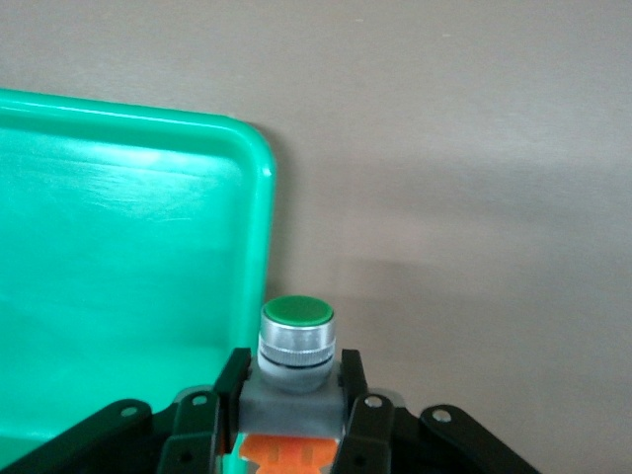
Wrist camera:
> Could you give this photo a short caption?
Robot gripper at work over a plain surface
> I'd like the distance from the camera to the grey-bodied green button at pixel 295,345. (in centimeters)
12.9 centimetres
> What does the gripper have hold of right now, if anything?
It's holding a grey block-like item with a round, green-topped knob.
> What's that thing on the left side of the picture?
A green plastic tray
